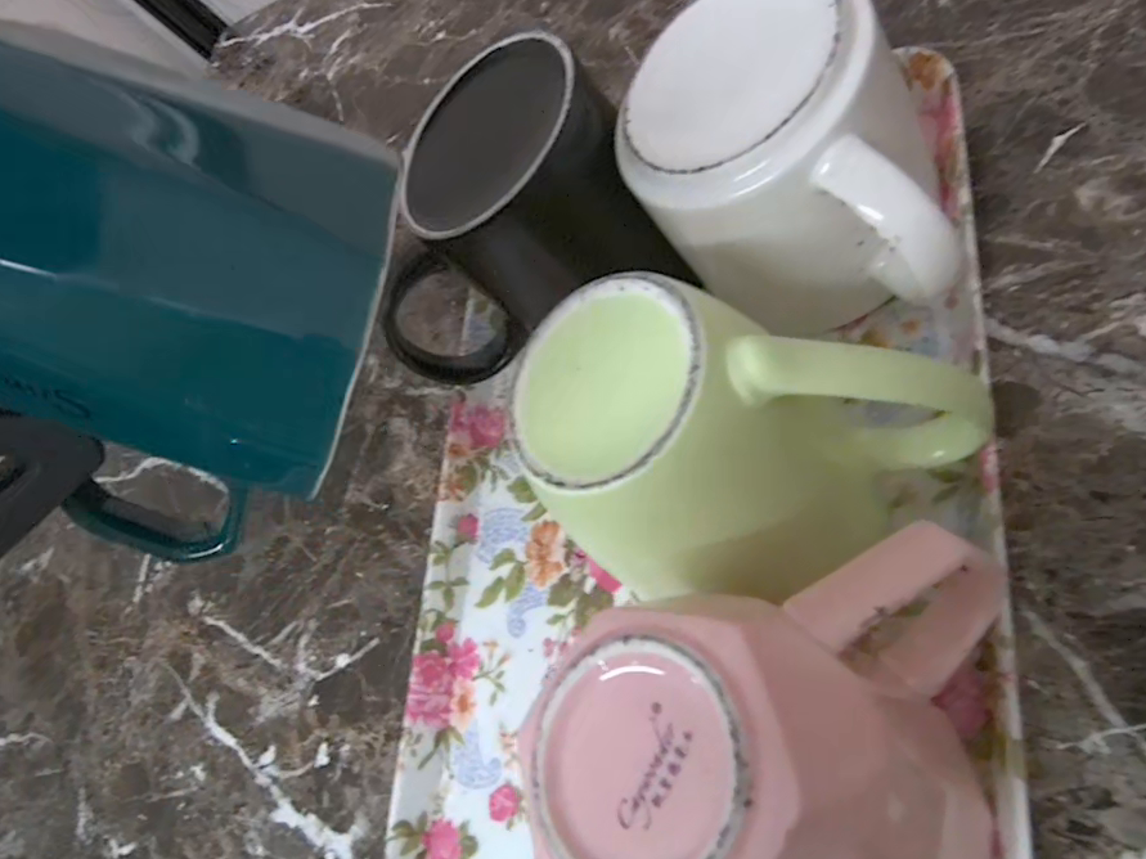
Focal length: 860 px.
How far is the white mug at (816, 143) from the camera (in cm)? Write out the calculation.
Real size ≈ 8.3 cm
Endpoints: (642, 202), (916, 110)
Apparent size = √((916 - 642)² + (202 - 110)²) = 289 px
Distance from the camera = focal length · real size / apparent size = 860 · 8.3 / 289 = 24.7 cm
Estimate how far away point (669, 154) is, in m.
0.26
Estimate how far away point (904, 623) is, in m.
0.23
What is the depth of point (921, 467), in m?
0.25
